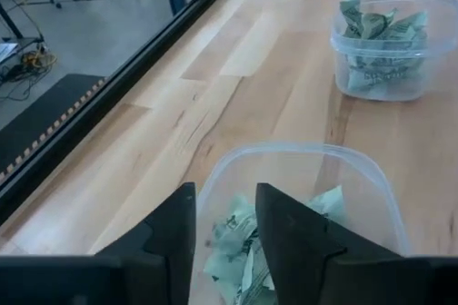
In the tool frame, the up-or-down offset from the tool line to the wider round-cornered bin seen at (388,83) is 2.3 cm up.
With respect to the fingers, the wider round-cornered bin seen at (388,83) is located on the right.
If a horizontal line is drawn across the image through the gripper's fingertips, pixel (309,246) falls below it.
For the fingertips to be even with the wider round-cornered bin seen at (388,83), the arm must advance 13.0 cm.
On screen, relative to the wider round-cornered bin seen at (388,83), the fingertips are lower.
